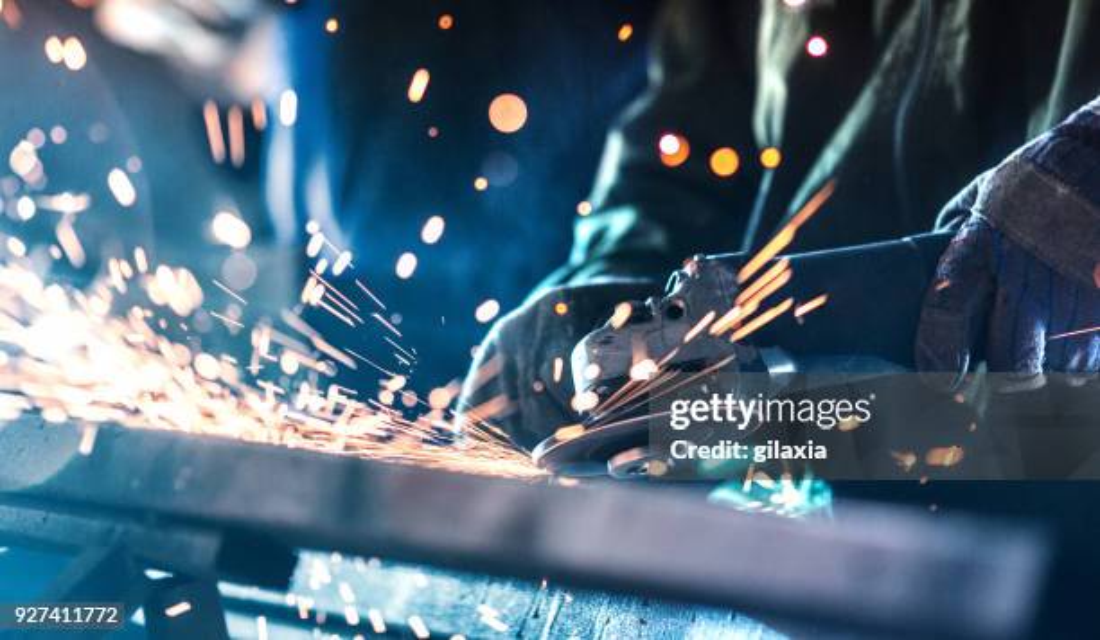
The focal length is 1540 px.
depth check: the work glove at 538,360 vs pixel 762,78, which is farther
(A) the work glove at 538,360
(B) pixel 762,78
B

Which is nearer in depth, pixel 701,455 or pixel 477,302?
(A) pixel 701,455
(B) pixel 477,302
A

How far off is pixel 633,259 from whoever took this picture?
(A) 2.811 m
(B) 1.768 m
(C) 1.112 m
C

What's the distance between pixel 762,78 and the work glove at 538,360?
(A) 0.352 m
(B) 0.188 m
A

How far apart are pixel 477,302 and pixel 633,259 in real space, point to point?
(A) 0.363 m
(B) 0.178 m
B

